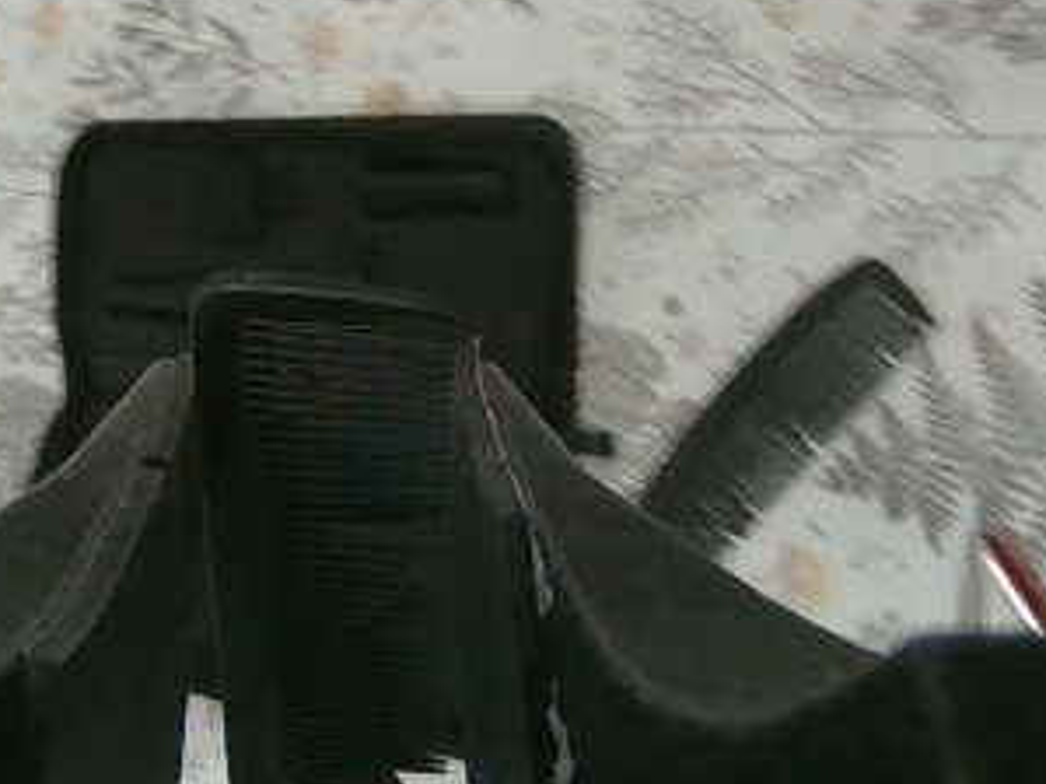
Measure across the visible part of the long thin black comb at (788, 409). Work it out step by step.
Real span ≈ 3.2 cm
Opposite edges: (744, 369), (824, 442)
Span in the image = √((824 - 744)² + (442 - 369)²) = 108 px
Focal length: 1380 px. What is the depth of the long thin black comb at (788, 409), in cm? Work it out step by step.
Distance from the camera = focal length × real span / span in the image = 1380 × 3.2 / 108 = 40.9 cm
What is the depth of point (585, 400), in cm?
46.0
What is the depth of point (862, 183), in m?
0.42
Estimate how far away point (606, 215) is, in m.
0.46
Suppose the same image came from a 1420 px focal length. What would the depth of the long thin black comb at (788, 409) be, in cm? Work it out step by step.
Distance from the camera = focal length × real span / span in the image = 1420 × 3.2 / 108 = 42.1 cm
